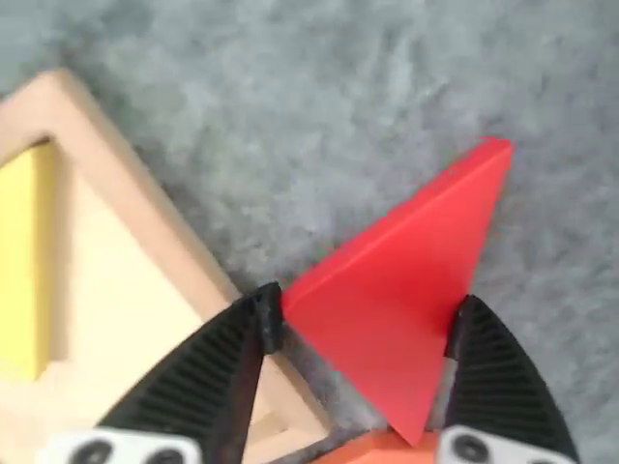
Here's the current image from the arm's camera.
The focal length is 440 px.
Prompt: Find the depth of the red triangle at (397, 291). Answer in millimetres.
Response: I'd estimate 110 mm.

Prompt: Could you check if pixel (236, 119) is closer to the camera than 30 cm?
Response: Yes

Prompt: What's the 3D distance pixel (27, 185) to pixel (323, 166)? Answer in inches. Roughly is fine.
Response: roughly 3 in

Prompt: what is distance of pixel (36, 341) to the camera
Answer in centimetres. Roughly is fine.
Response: I'd say 12 cm.

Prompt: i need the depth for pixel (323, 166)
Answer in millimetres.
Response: 110 mm.

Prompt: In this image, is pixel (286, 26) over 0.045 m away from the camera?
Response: Yes

